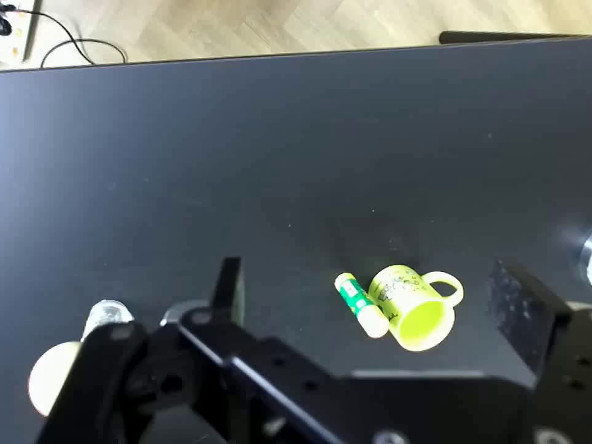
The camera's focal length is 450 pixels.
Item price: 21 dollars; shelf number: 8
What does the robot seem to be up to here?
The gripper seems to be positioned over a table with a few items on it, perhaps about to pick one up.
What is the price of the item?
The item's price is 21 dollars.
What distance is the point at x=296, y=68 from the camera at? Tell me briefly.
Depth: 522mm.
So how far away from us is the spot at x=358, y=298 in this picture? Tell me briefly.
It's about 617mm away.
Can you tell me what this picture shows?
A black gripper is held over a dark table with a yellow-green mug on its side, a small green-and-yellow tube next to it, and a few pale or shiny items near the edges, with a wooden-looking floor beyond.
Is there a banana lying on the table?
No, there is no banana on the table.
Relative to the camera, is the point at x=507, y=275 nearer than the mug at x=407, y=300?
yes
